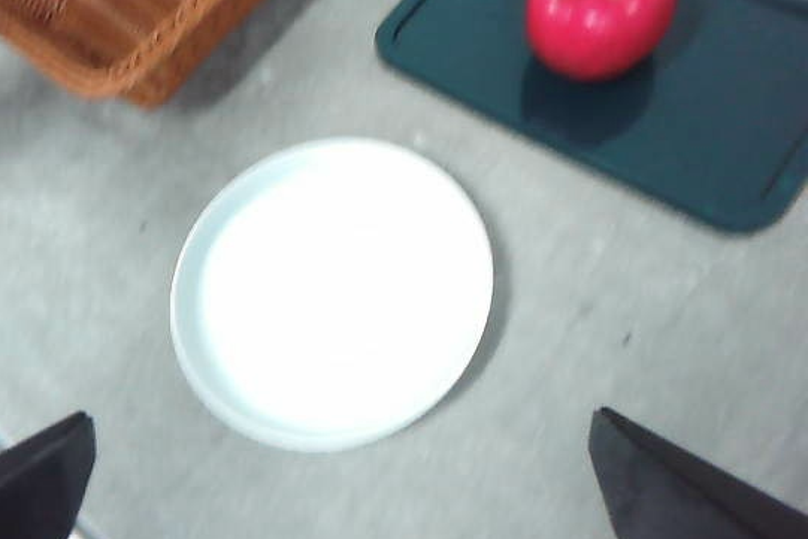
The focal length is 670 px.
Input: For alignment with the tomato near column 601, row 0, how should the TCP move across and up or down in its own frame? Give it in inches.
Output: Right: 5.4 in / up: 3.0 in
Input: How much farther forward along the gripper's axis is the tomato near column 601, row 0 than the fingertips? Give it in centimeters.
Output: 27.9 cm
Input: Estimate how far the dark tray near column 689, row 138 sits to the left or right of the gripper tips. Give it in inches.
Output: Right: 7.7 in
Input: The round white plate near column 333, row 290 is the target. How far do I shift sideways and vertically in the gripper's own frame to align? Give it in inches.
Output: Left: 0.2 in / down: 3.2 in
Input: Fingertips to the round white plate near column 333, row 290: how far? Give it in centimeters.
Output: 27.0 cm
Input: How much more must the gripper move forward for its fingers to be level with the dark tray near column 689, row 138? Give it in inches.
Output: 10.9 in
